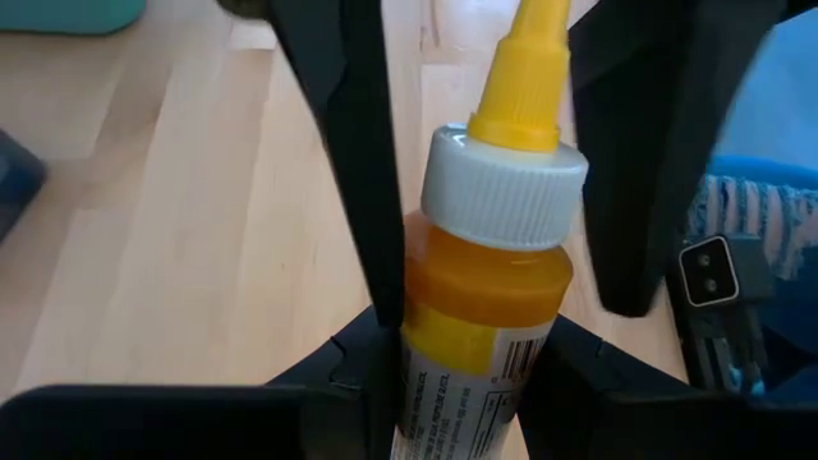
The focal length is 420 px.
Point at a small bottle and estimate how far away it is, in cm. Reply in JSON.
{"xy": [490, 272], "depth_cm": 6.6}
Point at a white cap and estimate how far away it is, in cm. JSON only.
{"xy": [501, 192], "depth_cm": 6.2}
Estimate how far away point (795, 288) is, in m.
0.554
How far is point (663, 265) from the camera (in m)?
0.075
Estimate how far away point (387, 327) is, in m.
0.080
